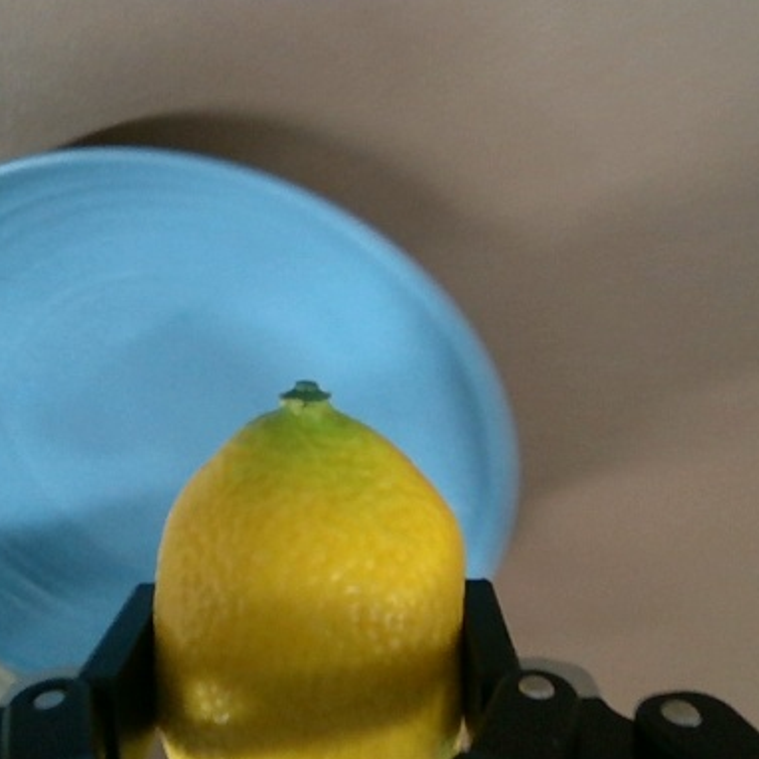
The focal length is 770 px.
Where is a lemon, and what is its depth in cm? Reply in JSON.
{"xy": [308, 579], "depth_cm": 13.1}
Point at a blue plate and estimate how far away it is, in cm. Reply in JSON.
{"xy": [64, 386], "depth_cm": 23.7}
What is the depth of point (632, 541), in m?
0.268
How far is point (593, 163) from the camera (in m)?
0.207
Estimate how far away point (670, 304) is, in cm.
22.5
